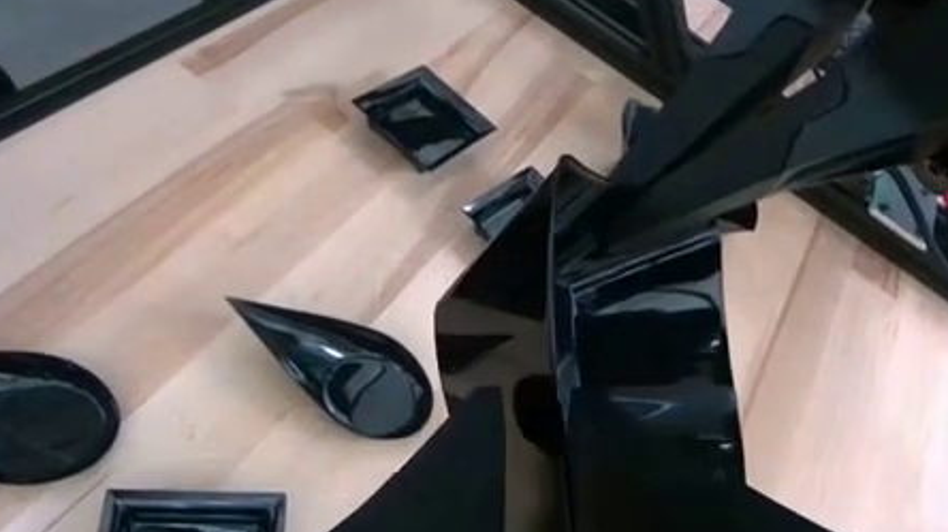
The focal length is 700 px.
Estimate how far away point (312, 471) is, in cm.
28.8
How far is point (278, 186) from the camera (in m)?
0.358
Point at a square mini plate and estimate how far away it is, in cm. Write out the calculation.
Position in the image: (425, 118)
Edges: (385, 84), (460, 151)
Span in pixels = √((460 − 385)² + (151 − 84)²) = 101 px
True span ≈ 5.9 cm
Depth = focal length × true span ÷ span in pixels = 700 × 5.9 ÷ 101 = 40.9 cm
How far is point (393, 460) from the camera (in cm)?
30.1
